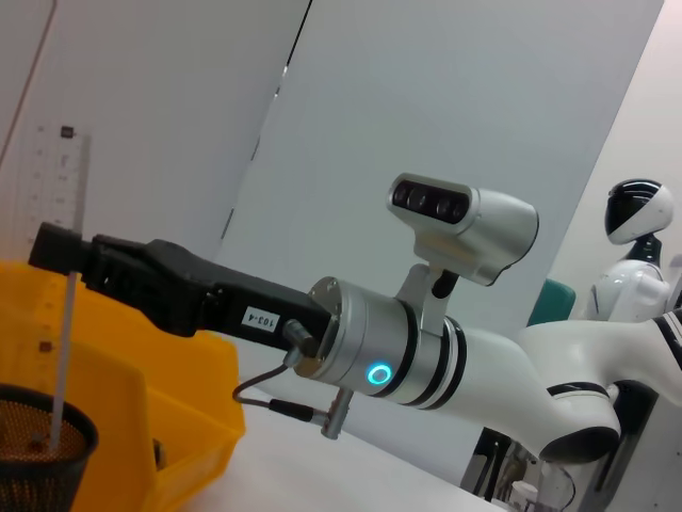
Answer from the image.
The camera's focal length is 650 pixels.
Pixel (464, 56) is at a depth of 780 millimetres.
The estimated distance from pixel (451, 481) to pixel (309, 133) is 461 millimetres.
The distance from the camera to pixel (532, 72) is 760 millimetres.
